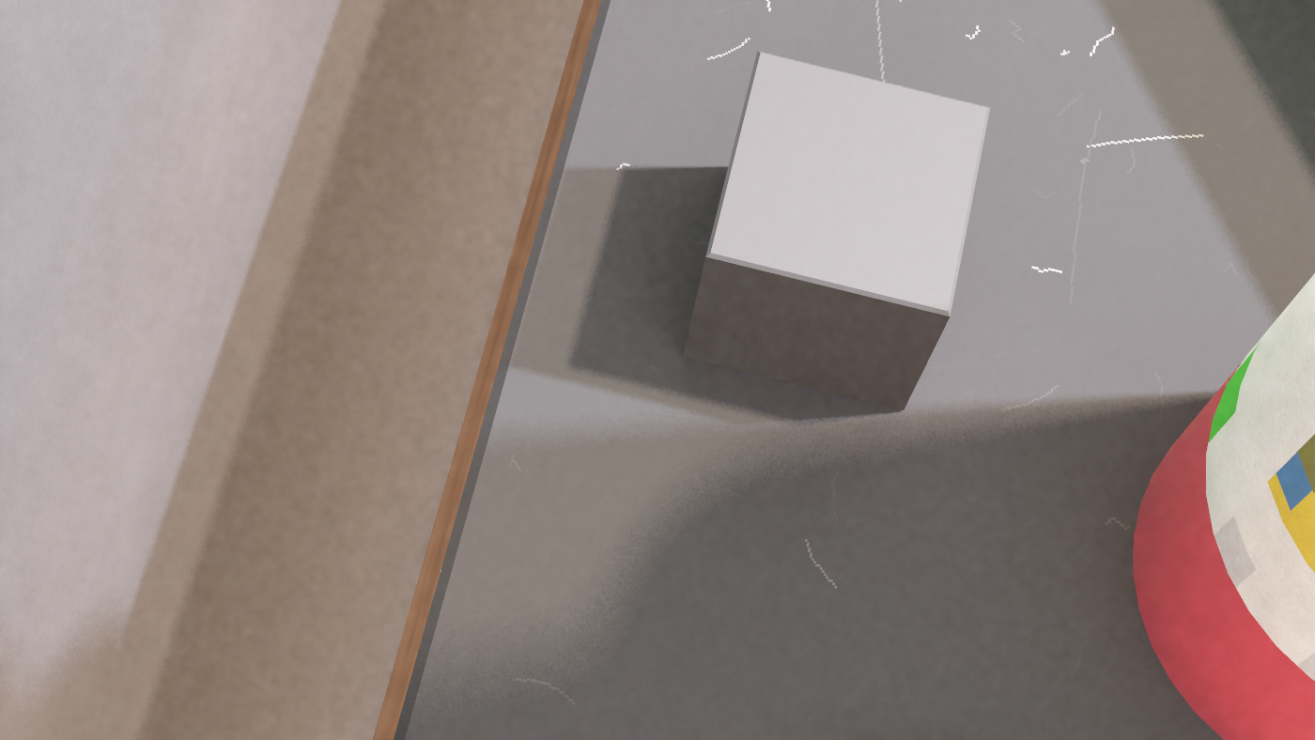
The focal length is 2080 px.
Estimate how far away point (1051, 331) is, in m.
0.383
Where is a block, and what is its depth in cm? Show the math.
Location: (838, 231)
Edge pixels: (803, 385), (878, 81)
Size in the image = √((878 − 803)² + (385 − 81)²) = 313 px
Physical size ≈ 5.6 cm
Distance = focal length × physical size / size in the image = 2080 × 5.6 / 313 = 37.2 cm
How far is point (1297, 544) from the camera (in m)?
0.300
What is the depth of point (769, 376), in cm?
37.3
